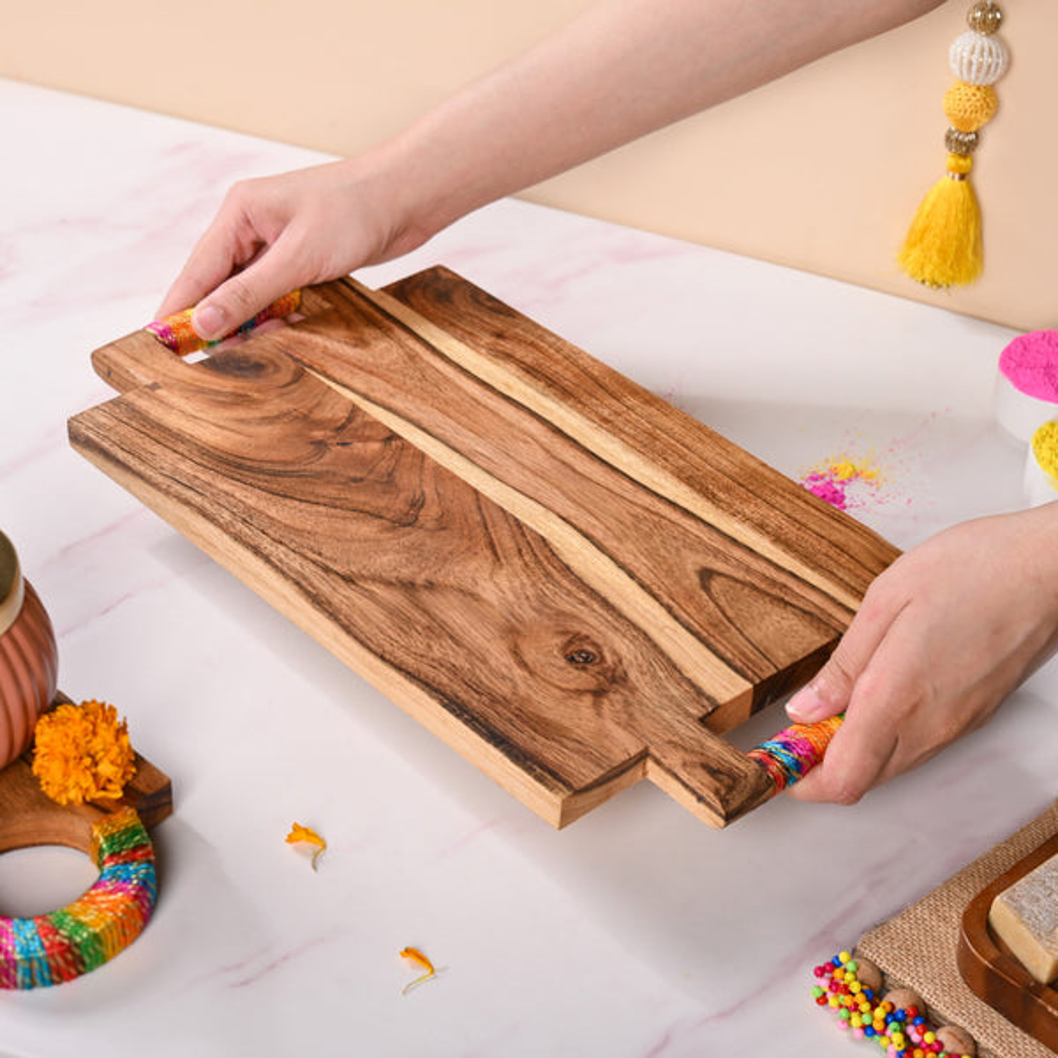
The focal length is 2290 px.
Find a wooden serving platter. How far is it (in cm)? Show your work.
Pixel: (492, 536)
Opposite edges: (97, 353), (803, 678)
Size in pixels = √((803 − 97)² + (678 − 353)²) = 777 px
True size ≈ 36.1 cm
Distance = focal length × true size ÷ size in pixels = 2290 × 36.1 ÷ 777 = 106.4 cm
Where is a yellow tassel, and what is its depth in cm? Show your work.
Pixel: (946, 231)
Opposite edges: (935, 286), (961, 156)
Size in pixels = √((961 − 935)² + (286 − 156)²) = 133 px
True size ≈ 7.5 cm
Distance = focal length × true size ÷ size in pixels = 2290 × 7.5 ÷ 133 = 129.1 cm
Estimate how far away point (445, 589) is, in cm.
102.7
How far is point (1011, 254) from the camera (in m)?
1.295
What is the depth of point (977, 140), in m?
1.264
